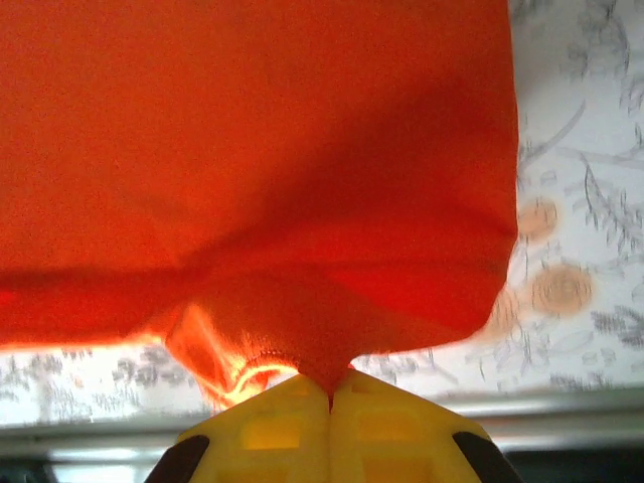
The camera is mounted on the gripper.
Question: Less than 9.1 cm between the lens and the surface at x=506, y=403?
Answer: no

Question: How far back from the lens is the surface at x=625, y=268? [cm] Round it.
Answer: 19 cm

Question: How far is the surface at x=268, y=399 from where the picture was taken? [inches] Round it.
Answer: 3 in

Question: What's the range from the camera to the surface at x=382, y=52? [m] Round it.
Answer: 0.18 m

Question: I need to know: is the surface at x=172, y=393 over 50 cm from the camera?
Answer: no

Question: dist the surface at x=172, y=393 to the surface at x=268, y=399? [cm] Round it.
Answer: 26 cm

